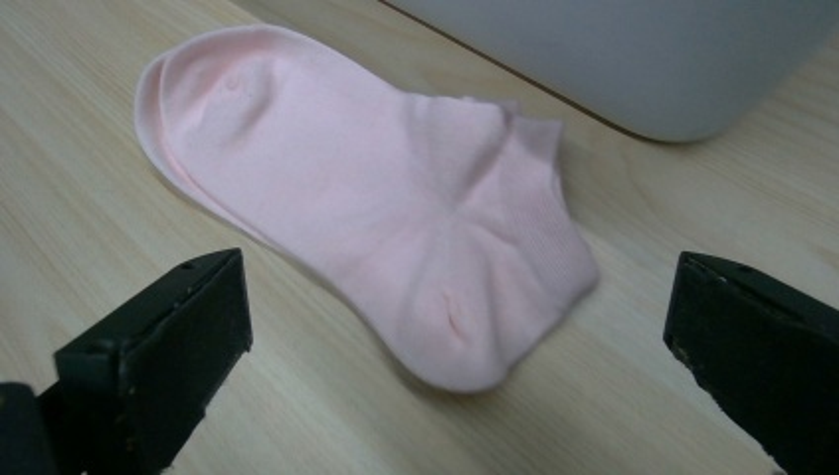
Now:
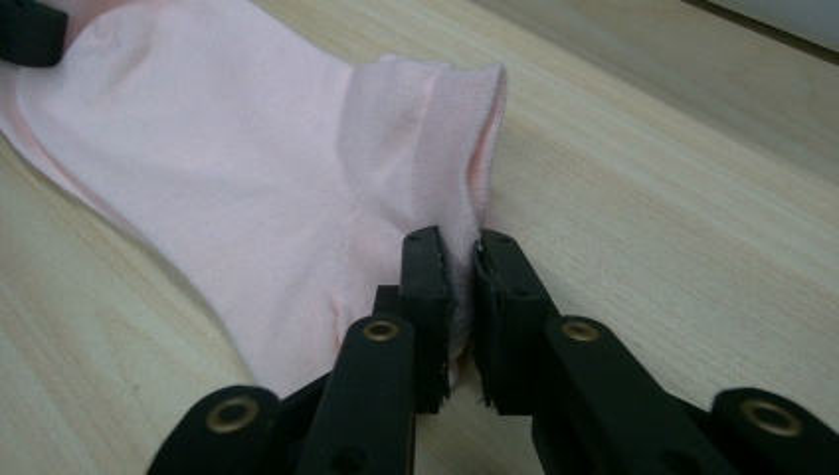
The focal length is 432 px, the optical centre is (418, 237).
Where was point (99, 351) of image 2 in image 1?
[43, 352]
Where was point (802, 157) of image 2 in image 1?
[573, 208]
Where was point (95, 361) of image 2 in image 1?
[39, 359]
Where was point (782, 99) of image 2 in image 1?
[569, 159]
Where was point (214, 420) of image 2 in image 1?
on the gripper
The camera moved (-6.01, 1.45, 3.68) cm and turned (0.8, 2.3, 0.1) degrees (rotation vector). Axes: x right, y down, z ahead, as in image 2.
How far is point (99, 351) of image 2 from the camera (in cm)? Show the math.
Same point in image 1: (43, 352)
Lens distortion: small
Without the rotation = (43, 352) rotated by (-0.8, -2.3, -0.1) degrees = (10, 364)
Disparity in x = 10 - 99 = -89 px
Pixels from centre = 10 - 418 = -408 px
Depth = (focal length * move right - pixels from centre * move ahead) / disparity = (432 * (-6.01) - (-408) * 3.68) / (-89) = (-2596.32 - (-1501.44)) / (-89) = -1094.88 / (-89) = 12.3 cm
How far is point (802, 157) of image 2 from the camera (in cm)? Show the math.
Same point in image 1: (573, 208)
Lens distortion: small
Without the rotation = (573, 208) rotated by (-0.8, -2.3, -0.1) degrees = (554, 214)
Disparity in x = 554 - 802 = -248 px
Pixels from centre = 554 - 418 = 136 px
Depth = (focal length * move right - pixels from centre * move ahead) / disparity = (432 * (-6.01) - 136 * 3.68) / (-248) = (-2596.32 - 500.48) / (-248) = -3096.8 / (-248) = 12.5 cm
